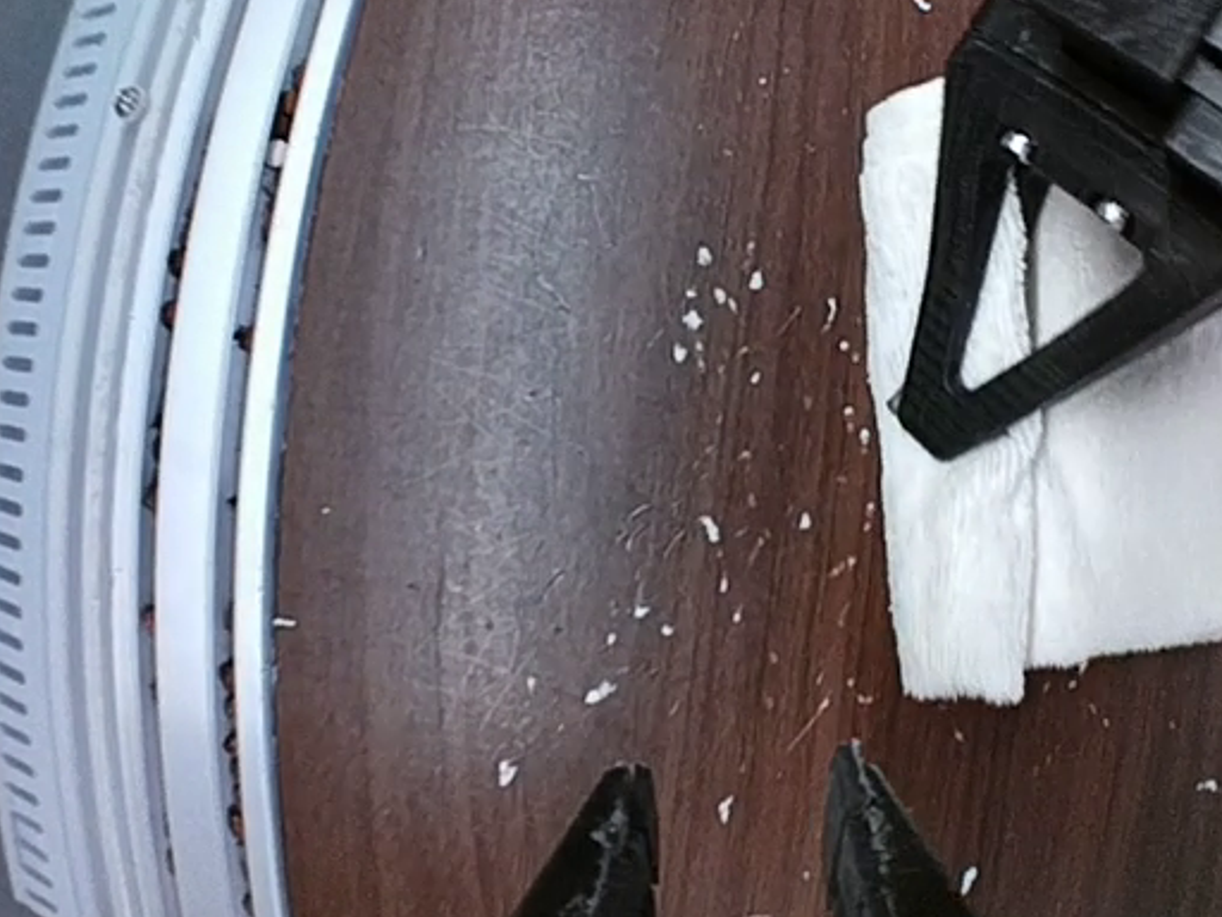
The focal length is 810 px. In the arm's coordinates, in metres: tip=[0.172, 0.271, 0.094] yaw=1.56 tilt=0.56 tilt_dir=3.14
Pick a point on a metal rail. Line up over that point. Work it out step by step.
Metal rail: pixel (173, 402)
Going straight down, the gripper lands at: (744, 665)
Gap right in the image ≈ -0.155 m
Gap up in the image ≈ 0.061 m
Image right, in the arm's axes = (cos(yaw), sin(yaw)) = (cos(1.56), sin(1.56)) = (0.011, 1.000)
Image up, in the arm's axes = (-sin(yaw), cos(yaw)) = (-1.000, 0.011)
Move = gap right × image right + gap up × image up = -0.155 × (0.011, 1.000) + 0.061 × (-1.000, 0.011) = (-0.063, -0.154) m
New position = tip + move = (0.172, 0.271) + (-0.063, -0.154) = (0.109, 0.117) m
Distance to move = √((-0.063)² + (-0.154)²) = 0.166 m
Lined up to begin with (within 0.02 m)? 0.166 ≥ 0.02, so no
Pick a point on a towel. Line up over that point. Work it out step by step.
Towel: pixel (1196, 483)
Going straight down, the gripper lands at: (744, 665)
Gap right in the image ≈ 0.104 m
Gap up in the image ≈ 0.037 m
Image right, in the arm's axes = (cos(yaw), sin(yaw)) = (cos(1.56), sin(1.56)) = (0.011, 1.000)
Image up, in the arm's axes = (-sin(yaw), cos(yaw)) = (-1.000, 0.011)
Move = gap right × image right + gap up × image up = 0.104 × (0.011, 1.000) + 0.037 × (-1.000, 0.011) = (-0.036, 0.104) m
New position = tip + move = (0.172, 0.271) + (-0.036, 0.104) = (0.136, 0.375) m
Distance to move = √((-0.036)² + 0.104²) = 0.110 m
Lined up to begin with (within 0.02 m)? 0.110 ≥ 0.02, so no
